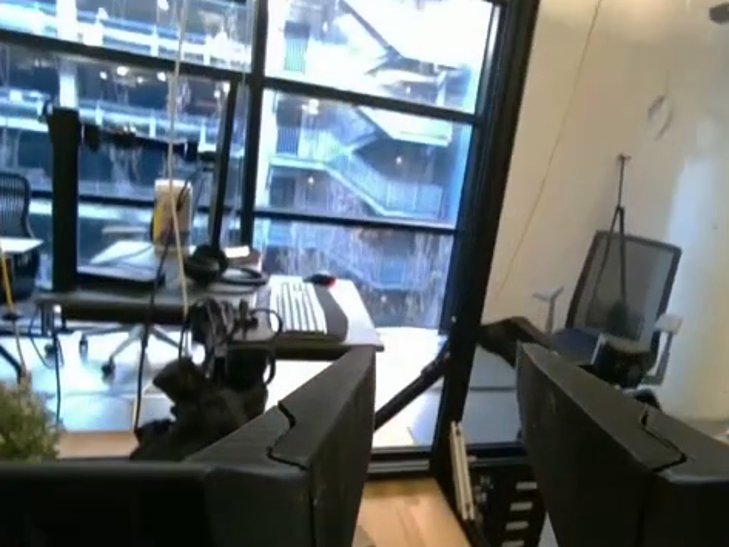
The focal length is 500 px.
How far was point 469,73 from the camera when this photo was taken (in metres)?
3.797

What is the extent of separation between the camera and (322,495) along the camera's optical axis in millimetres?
61

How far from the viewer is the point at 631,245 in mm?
2608

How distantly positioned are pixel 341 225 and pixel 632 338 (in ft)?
7.218

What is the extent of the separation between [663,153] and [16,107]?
13.162 feet

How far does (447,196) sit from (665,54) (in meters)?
1.750

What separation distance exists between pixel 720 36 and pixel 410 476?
11.490 ft

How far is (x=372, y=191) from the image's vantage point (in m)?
3.862

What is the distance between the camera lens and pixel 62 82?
3.131 metres

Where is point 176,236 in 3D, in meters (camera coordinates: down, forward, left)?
(-0.102, 1.429, 0.518)

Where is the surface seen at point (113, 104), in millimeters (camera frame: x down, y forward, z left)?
(-1047, 3207, 1544)

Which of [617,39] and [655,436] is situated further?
[617,39]

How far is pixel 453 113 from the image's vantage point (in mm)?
3835

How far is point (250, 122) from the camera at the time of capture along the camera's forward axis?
3.597 metres

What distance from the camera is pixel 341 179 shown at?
12.477ft

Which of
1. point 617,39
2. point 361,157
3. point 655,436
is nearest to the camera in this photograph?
point 655,436

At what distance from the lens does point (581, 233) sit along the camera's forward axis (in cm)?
318.6

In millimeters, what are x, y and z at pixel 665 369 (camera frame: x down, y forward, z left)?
(523, 2586, -1645)

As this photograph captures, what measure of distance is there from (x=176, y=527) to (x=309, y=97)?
12.582 feet

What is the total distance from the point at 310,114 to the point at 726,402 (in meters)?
3.580

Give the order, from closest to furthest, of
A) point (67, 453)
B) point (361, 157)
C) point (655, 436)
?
point (655, 436) < point (67, 453) < point (361, 157)

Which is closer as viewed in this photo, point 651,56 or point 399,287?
point 651,56

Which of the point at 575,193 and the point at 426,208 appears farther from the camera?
the point at 426,208
